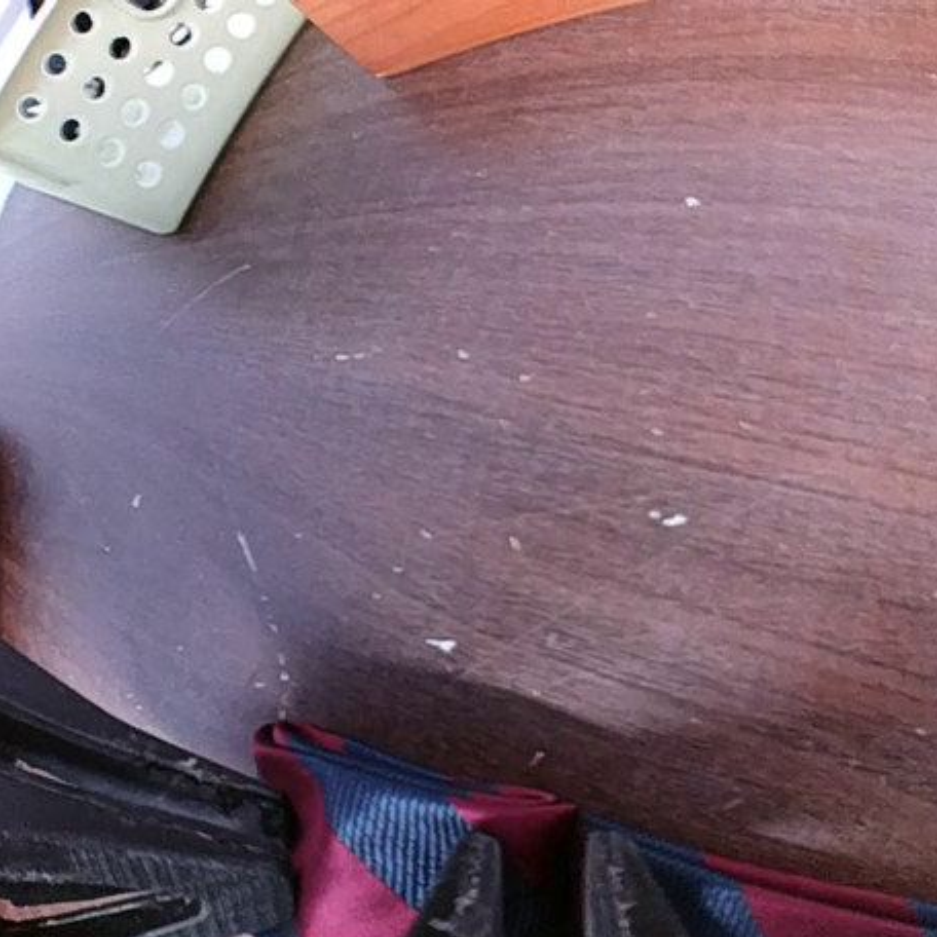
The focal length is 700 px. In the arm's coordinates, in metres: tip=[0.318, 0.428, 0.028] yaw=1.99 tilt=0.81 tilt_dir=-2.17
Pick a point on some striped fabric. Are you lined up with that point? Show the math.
Striped fabric: pixel (383, 822)
Where the gripper would land if lowered vertically: (546, 861)
Offset right in the picture ≈ -0.023 m
Offset up in the picture ≈ 0.006 m
Picture right, in the arm's axes = (cos(yaw), sin(yaw)) = (cos(1.99), sin(1.99)) = (-0.407, 0.913)
Picture up, in the arm's axes = (-sin(yaw), cos(yaw)) = (-0.913, -0.407)
Move = offset right × picture right + offset up × picture up = -0.023 × (-0.407, 0.913) + 0.006 × (-0.913, -0.407) = (0.004, -0.023) m
New position = tip + move = (0.318, 0.428) + (0.004, -0.023) = (0.322, 0.405) m
Length of the move = √(0.004² + (-0.023)²) = 0.023 m
Lined up (within 0.02 m)? 0.023 ≥ 0.02, so no
